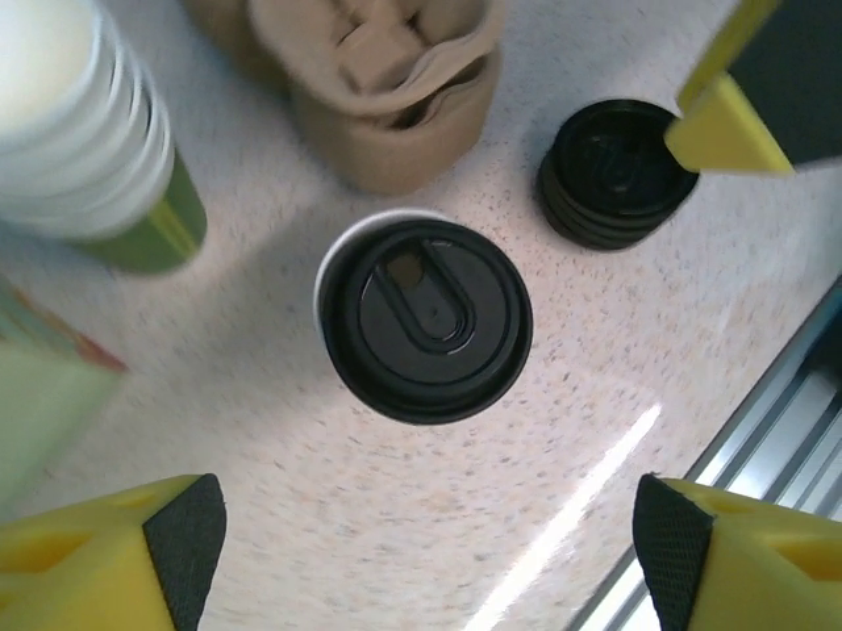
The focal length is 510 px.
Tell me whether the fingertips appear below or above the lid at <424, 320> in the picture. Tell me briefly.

The fingertips appear below the lid at <424, 320> in the picture.

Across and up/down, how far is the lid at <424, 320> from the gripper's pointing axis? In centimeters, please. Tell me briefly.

Shift 0.2 centimeters left and 2.2 centimeters down.

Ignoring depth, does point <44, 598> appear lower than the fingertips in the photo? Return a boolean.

True.

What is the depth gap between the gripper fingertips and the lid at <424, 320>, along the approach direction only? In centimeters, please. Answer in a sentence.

The forward distance from the fingertips along the gripper's pointing direction to the lid at <424, 320> is 11.5 centimeters.

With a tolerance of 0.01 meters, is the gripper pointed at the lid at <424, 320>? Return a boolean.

False

